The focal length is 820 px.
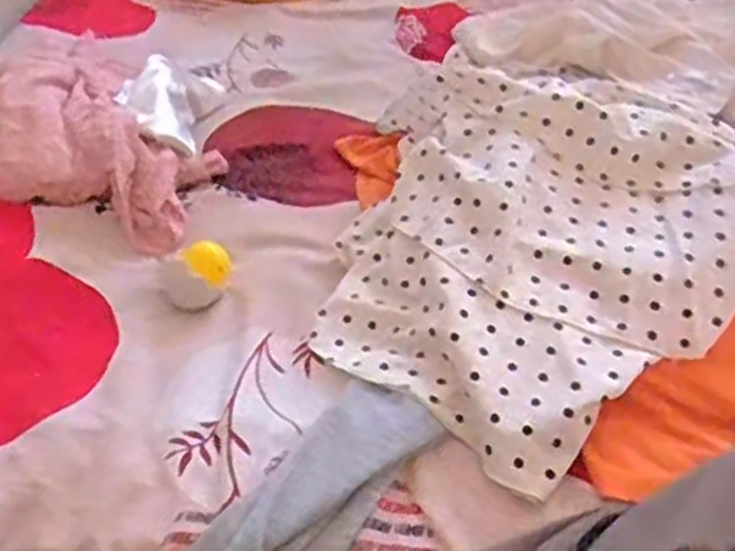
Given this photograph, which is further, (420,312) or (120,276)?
(120,276)

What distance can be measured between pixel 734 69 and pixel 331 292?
0.59 metres

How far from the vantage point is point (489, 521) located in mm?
624

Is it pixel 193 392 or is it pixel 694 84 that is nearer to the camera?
pixel 193 392

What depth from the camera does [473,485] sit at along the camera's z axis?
0.64 meters

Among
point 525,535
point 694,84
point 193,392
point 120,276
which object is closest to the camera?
point 525,535

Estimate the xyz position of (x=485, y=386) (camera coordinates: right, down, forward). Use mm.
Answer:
(93, 88, 659)

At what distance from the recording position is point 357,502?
0.62m

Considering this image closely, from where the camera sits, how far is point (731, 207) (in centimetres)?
74.6

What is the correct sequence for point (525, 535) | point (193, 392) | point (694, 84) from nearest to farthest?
point (525, 535) → point (193, 392) → point (694, 84)

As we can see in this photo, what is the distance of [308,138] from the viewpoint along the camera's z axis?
1.01 metres

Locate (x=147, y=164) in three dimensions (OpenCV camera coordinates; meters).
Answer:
(-0.233, -0.117, 0.859)

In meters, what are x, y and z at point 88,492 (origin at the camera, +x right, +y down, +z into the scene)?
(-0.219, 0.171, 0.638)

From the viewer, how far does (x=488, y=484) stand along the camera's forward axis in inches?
24.97

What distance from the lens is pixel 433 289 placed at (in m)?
0.72

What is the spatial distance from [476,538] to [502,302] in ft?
0.64

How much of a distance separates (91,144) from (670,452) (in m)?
0.64

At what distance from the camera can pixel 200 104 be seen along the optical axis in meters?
1.01

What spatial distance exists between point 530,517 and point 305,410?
19.7cm

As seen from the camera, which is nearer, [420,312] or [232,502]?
[232,502]

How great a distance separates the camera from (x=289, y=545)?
23.65 inches

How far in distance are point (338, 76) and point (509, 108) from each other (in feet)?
1.38

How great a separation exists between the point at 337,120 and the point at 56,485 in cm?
58.9
